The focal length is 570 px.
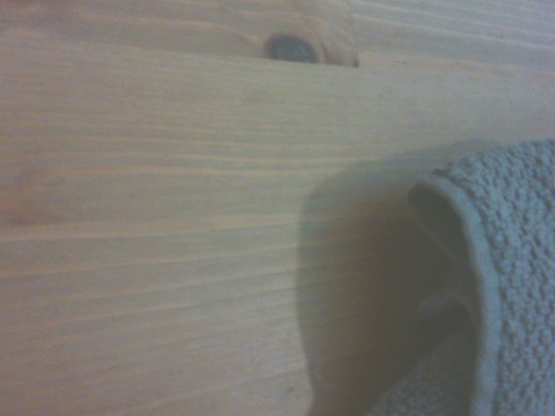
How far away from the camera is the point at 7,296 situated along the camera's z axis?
12.5cm

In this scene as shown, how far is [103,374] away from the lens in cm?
13.1

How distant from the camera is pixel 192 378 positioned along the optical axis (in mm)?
141

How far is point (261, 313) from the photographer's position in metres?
0.15

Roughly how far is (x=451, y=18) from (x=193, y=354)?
0.16 m

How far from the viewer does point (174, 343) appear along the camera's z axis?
0.14 metres

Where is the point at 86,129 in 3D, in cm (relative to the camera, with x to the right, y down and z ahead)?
(-4.6, -1.9, 14.1)

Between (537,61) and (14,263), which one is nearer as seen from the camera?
(14,263)

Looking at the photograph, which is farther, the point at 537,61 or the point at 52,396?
the point at 537,61

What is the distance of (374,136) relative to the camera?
190mm

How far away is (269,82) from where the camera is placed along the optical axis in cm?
17.3

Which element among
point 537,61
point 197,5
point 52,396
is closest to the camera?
point 52,396

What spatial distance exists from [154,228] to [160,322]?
23 mm

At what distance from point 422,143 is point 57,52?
0.12 m

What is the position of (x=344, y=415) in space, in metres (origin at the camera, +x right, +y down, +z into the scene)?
(0.019, 0.058, 0.161)

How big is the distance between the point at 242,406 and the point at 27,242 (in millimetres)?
65

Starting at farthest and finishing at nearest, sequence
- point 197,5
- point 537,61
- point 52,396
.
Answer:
point 537,61 > point 197,5 > point 52,396

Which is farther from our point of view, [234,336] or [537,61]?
[537,61]

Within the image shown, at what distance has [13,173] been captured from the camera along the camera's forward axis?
131 mm

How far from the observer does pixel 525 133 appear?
23.1 cm

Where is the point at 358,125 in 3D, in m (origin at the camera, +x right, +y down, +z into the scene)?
(0.026, -0.027, 0.187)

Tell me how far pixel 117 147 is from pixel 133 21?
0.04 m
